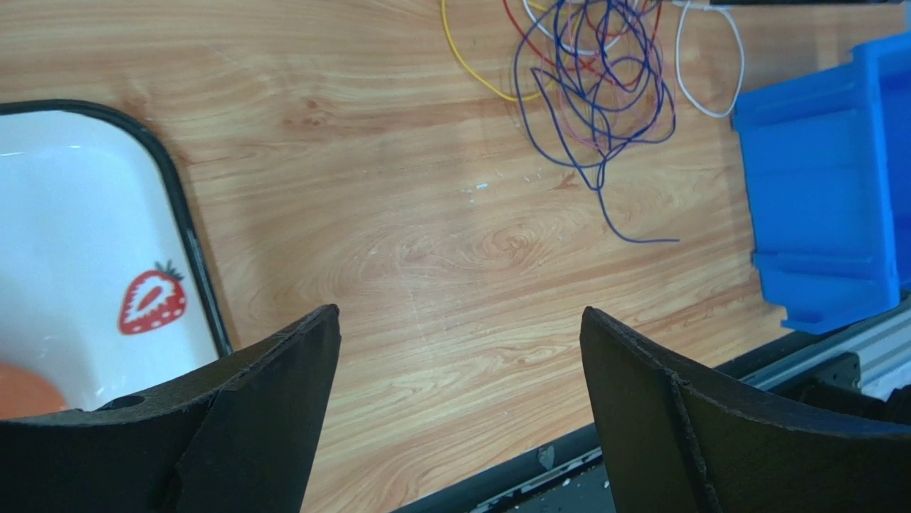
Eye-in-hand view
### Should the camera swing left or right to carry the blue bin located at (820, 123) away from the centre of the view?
Left.

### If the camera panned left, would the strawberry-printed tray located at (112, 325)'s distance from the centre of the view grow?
No.

